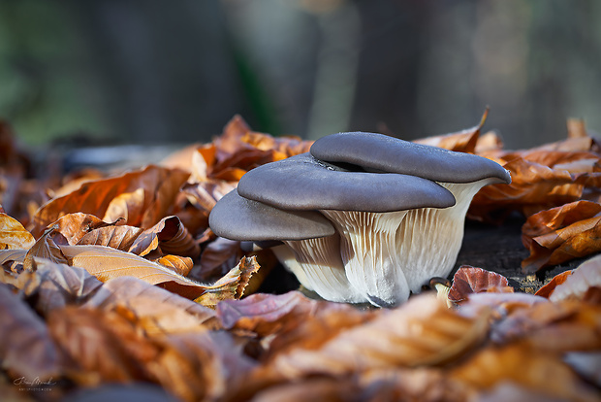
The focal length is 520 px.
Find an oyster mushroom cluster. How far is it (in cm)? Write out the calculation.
Location: (361, 214)
Edge pixels: (209, 222), (509, 182)
Span in pixels = √((509 − 209)² + (222 − 182)²) = 303 px
True span ≈ 12.3 cm
Distance from the camera = focal length × true span ÷ span in pixels = 520 × 12.3 ÷ 303 = 21.1 cm
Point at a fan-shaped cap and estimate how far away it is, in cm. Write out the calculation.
Location: (338, 187)
Edge pixels: (239, 182), (453, 197)
Span in pixels = √((453 − 239)² + (197 − 182)²) = 215 px
True span ≈ 7.8 cm
Distance from the camera = focal length × true span ÷ span in pixels = 520 × 7.8 ÷ 215 = 18.9 cm
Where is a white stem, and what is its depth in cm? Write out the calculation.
Location: (371, 254)
Edge pixels: (353, 211), (392, 305)
Span in pixels = √((392 − 353)² + (305 − 211)²) = 102 px
True span ≈ 4.3 cm
Distance from the camera = focal length × true span ÷ span in pixels = 520 × 4.3 ÷ 102 = 21.9 cm
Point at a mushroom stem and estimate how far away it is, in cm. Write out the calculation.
Location: (434, 234)
Edge pixels: (406, 279), (484, 179)
Span in pixels = √((484 − 406)² + (279 − 179)²) = 127 px
True span ≈ 5.6 cm
Distance from the camera = focal length × true span ÷ span in pixels = 520 × 5.6 ÷ 127 = 22.9 cm
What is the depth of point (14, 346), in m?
0.14
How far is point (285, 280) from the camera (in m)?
0.27
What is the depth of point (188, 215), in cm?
29.7
